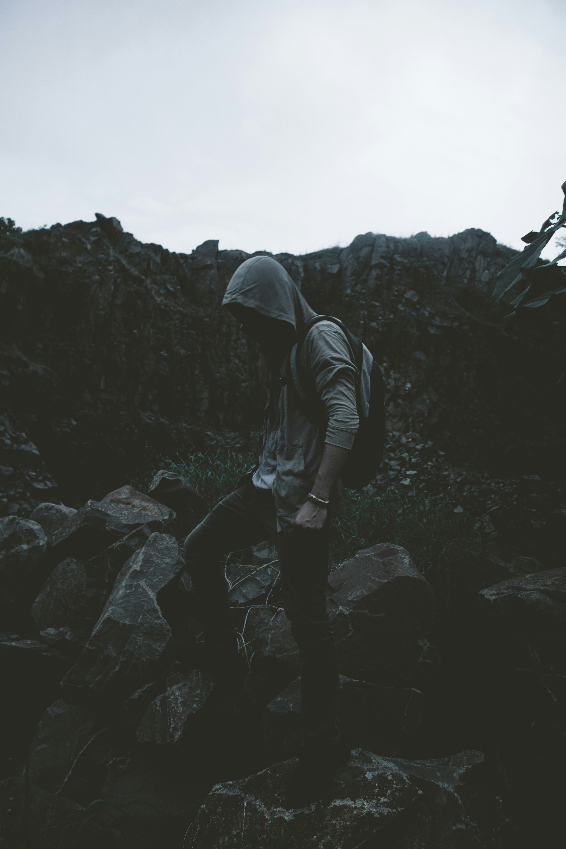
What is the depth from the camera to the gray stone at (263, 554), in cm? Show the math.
Edge pixels: (252, 553), (277, 553)
Actual size across the view ≈ 19.5 cm
Apparent size = 277 - 252 = 25 px
Focal length ≈ 440 px
Distance from the camera = focal length * actual size / apparent size = 440 * 19.5 / 25 = 343.2 cm
